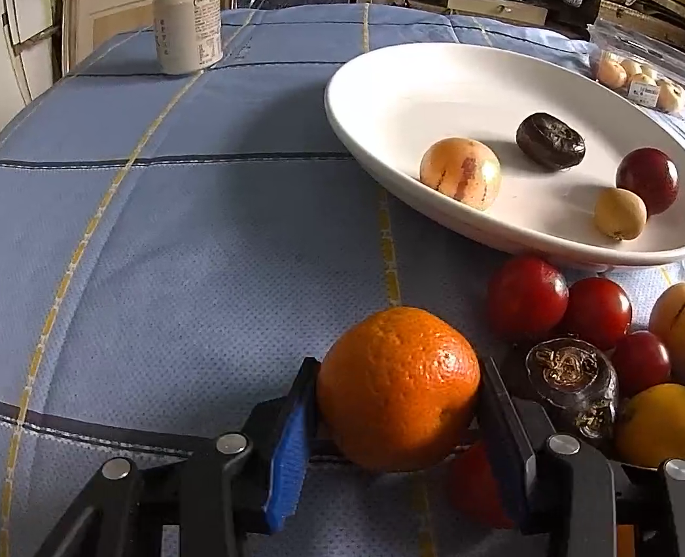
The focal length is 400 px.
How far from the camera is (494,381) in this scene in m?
0.10

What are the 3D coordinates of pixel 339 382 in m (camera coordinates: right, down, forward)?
(-0.001, 0.026, 0.099)

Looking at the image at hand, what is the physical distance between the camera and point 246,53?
35.1cm

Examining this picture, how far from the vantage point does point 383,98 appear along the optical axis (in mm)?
247

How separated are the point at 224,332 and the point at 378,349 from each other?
7.7 cm

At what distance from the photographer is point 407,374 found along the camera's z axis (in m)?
0.09

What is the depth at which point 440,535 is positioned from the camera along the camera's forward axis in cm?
10.4

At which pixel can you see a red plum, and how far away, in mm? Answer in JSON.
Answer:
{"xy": [648, 180], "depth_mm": 169}

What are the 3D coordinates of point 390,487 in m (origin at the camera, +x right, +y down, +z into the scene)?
(0.013, 0.066, 0.115)

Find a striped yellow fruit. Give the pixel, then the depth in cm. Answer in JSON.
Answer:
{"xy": [461, 174], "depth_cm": 16.1}

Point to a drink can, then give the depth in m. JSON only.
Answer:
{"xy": [188, 27], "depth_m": 0.284}

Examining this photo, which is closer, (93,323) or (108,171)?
(93,323)

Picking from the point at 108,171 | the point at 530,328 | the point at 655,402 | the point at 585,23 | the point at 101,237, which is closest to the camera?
the point at 655,402

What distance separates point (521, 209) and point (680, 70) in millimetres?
426

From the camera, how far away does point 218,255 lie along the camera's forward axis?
17.7 cm

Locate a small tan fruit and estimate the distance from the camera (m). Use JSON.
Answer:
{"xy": [620, 213], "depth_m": 0.161}

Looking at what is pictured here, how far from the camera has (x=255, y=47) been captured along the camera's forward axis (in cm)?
36.6

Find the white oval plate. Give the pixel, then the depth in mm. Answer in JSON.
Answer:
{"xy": [398, 108], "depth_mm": 249}

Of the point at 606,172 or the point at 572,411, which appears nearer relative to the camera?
the point at 572,411

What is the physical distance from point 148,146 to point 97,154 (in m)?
0.04

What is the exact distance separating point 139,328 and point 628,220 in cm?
22.9

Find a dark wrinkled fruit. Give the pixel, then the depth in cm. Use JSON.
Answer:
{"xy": [549, 141], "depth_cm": 20.2}

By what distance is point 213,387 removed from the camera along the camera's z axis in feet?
0.45
